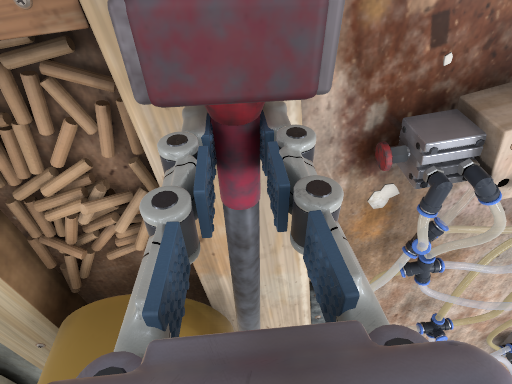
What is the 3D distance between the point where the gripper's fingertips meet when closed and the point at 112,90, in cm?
12.9

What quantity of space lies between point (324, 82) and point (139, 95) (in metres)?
0.062

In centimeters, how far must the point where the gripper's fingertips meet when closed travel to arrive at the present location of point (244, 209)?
3.6

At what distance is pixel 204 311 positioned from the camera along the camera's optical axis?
322 mm

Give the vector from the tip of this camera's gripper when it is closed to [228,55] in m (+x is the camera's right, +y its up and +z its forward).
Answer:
(-0.001, 0.022, -0.039)

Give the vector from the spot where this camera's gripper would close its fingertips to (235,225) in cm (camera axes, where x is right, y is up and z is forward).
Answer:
(-0.3, -3.7, 3.1)

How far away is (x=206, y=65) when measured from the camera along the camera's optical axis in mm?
101

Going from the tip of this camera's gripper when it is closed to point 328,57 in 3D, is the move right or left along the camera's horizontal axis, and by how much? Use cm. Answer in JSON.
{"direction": "right", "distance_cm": 3.1}

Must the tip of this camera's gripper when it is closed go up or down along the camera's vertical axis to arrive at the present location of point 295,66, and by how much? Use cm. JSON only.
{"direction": "up", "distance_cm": 2.0}

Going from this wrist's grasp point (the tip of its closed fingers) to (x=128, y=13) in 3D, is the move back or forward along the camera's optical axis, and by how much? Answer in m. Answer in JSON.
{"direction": "back", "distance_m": 0.048}

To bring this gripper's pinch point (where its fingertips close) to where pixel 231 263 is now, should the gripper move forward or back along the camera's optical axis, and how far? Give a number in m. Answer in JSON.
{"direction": "forward", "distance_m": 0.061}

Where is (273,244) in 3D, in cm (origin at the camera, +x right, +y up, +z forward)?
(1.5, -4.5, 28.1)

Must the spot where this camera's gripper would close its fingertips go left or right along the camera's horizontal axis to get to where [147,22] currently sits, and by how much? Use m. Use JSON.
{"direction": "left", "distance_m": 0.022}

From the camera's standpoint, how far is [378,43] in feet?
0.737

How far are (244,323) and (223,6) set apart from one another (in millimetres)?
220

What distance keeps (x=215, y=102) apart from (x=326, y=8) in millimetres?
44

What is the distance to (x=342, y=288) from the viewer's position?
0.074 metres

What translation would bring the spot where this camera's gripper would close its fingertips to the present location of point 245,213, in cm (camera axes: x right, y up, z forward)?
(0.3, -3.1, 2.4)

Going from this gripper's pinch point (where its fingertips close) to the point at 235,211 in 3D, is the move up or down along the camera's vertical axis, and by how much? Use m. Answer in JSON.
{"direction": "down", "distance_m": 0.030}

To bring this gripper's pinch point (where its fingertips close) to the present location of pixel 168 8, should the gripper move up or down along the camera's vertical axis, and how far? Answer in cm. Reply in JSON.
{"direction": "up", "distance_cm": 3.0}
